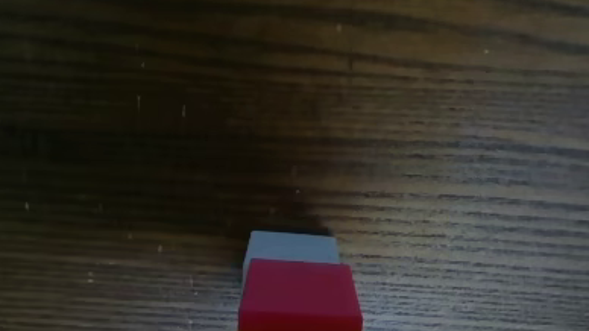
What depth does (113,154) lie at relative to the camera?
144 millimetres

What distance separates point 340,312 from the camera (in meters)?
0.097

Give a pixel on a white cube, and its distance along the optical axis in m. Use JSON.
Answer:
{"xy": [290, 245], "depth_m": 0.139}

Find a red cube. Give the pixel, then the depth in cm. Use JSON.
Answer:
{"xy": [299, 299], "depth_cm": 10.1}

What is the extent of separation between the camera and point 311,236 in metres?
0.147

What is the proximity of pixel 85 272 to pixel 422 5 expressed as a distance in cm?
12.7

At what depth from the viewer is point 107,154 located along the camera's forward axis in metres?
0.144

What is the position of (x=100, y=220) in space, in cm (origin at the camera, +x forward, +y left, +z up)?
(14.8, 5.9, -1.7)

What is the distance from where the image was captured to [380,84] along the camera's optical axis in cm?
14.1

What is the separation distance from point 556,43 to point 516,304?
0.080 metres

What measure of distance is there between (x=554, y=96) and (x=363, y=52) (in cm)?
5.7

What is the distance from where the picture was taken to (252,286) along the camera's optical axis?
0.348ft

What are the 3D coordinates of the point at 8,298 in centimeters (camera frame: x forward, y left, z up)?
(15.3, 9.1, -4.2)

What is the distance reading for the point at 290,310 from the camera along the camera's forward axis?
0.096 meters

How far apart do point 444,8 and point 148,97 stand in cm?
8.6

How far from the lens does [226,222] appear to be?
0.149 metres
